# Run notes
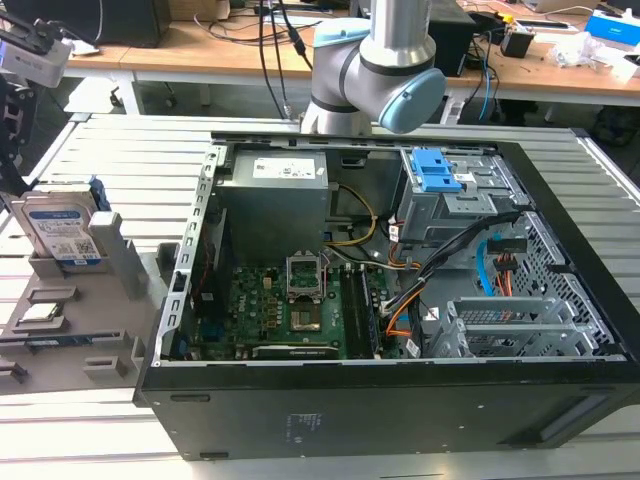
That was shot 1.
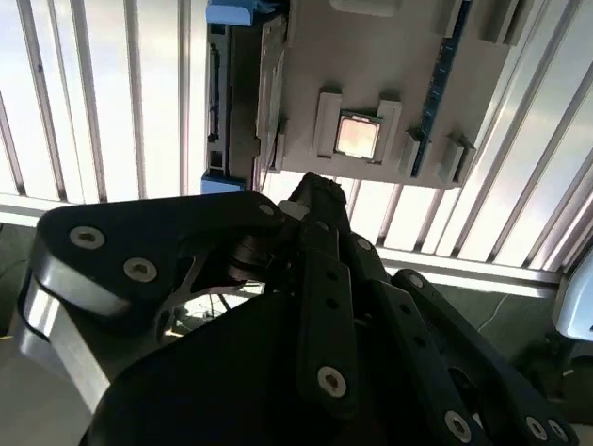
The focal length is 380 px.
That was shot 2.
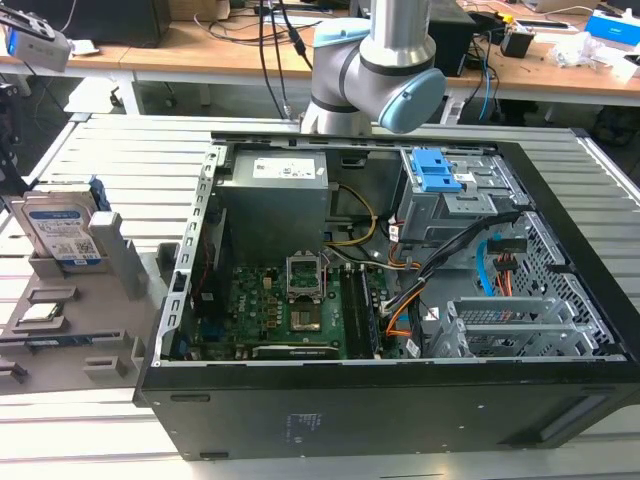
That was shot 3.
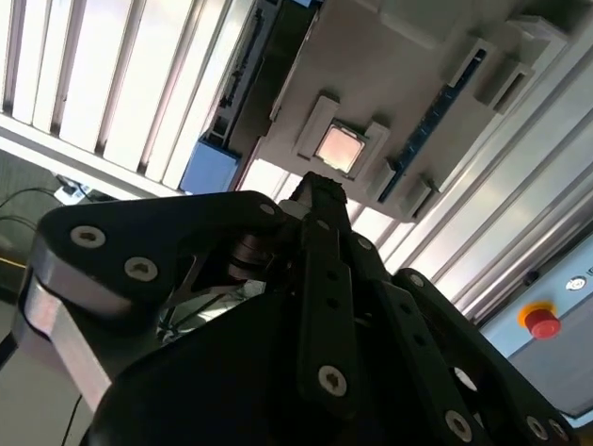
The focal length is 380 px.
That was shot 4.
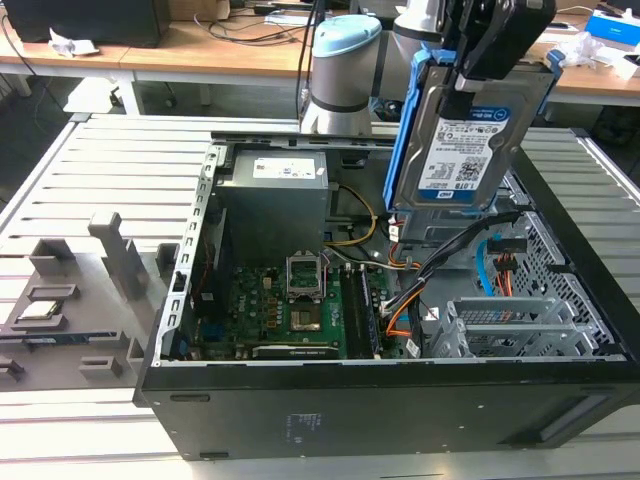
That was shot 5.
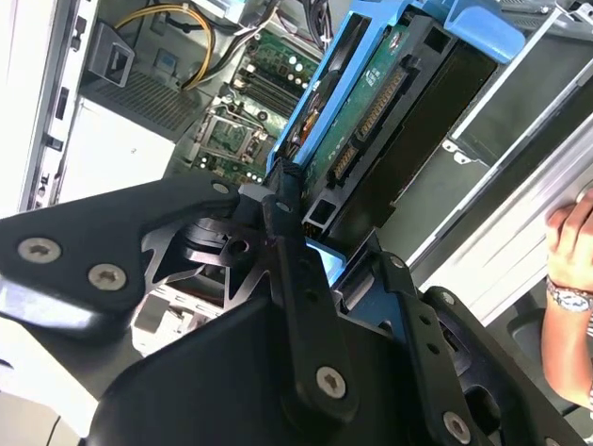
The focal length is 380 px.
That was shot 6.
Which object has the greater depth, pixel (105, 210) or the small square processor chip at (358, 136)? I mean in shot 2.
The small square processor chip at (358, 136).
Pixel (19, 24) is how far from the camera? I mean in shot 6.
24.4 cm.
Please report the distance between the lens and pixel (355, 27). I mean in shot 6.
16.1 cm.
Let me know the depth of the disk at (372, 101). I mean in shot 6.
11.3 cm.
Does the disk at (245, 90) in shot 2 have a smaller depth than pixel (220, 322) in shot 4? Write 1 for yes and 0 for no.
0
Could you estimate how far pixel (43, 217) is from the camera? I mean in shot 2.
7.2 cm.
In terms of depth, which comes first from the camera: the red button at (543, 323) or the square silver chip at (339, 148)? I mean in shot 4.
The square silver chip.
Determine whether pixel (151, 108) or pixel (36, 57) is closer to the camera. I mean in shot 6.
Pixel (36, 57).
